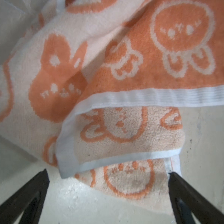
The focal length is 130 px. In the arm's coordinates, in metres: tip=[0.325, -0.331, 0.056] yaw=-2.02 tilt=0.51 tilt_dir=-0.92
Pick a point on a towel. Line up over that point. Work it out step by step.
Towel: at (129, 180)
Going straight down, the gripper lands at: (100, 165)
Gap right in the picture ≈ 0.029 m
Gap up in the picture ≈ -0.016 m
Picture right, in the arm's axes = (cos(yaw), sin(yaw)) = (cos(-2.02), sin(-2.02)) = (-0.434, -0.901)
Picture up, in the arm's axes = (-sin(yaw), cos(yaw)) = (0.901, -0.434)
Move = gap right × picture right + gap up × picture up = 0.029 × (-0.434, -0.901) + (-0.016) × (0.901, -0.434) = (-0.027, -0.019) m
Goal = tip + move = (0.325, -0.331) + (-0.027, -0.019) = (0.298, -0.350) m
Distance to move = √((-0.027)² + (-0.019)²) = 0.033 m
Lined up to begin with (within 0.02 m)? 0.033 ≥ 0.02, so no
